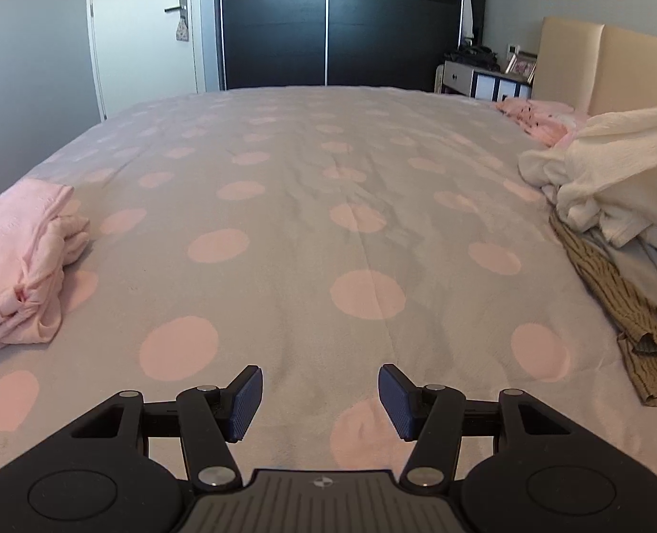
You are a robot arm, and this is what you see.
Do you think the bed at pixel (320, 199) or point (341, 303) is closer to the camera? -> point (341, 303)
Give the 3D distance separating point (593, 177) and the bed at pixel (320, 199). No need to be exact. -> roughly 406 mm
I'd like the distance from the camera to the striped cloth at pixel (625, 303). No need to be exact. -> roughly 312 mm
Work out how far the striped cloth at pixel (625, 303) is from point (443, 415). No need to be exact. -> roughly 396 mm
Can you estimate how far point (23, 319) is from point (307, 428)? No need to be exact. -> roughly 290 mm
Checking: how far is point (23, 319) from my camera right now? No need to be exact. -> roughly 248 mm
